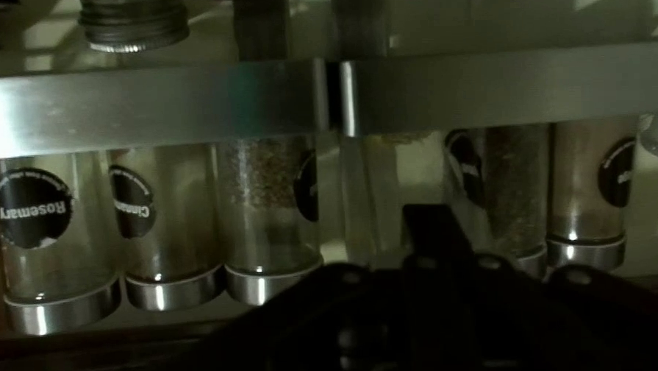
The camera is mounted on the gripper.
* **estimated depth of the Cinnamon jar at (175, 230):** 22.3 centimeters.
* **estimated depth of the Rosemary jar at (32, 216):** 20.2 centimeters.
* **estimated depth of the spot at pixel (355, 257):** 27.2 centimeters.
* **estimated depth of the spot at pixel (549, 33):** 26.1 centimeters.
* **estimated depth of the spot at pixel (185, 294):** 22.7 centimeters.
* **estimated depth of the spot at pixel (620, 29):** 26.4 centimeters.
